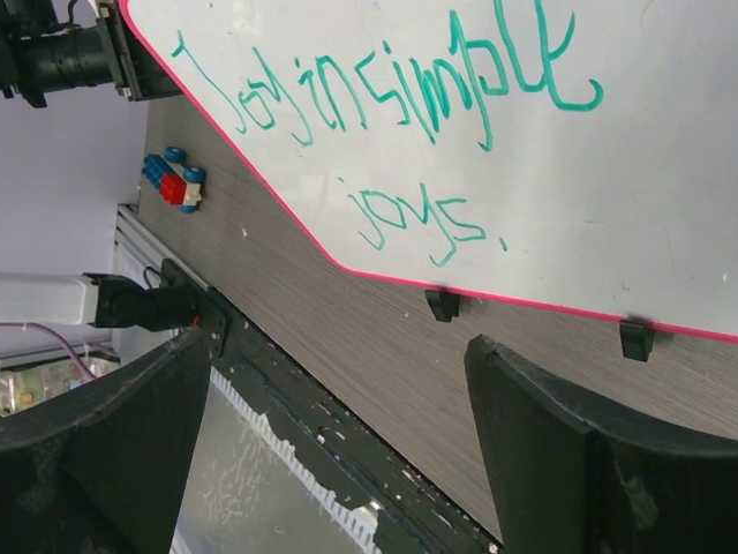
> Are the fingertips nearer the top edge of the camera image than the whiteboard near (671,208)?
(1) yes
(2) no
(2)
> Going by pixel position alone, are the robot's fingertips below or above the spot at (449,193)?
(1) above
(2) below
(2)
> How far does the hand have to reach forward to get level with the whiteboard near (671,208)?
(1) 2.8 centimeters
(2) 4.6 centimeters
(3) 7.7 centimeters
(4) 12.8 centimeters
(3)
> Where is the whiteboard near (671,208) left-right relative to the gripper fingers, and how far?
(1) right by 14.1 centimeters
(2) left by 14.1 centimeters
(1)
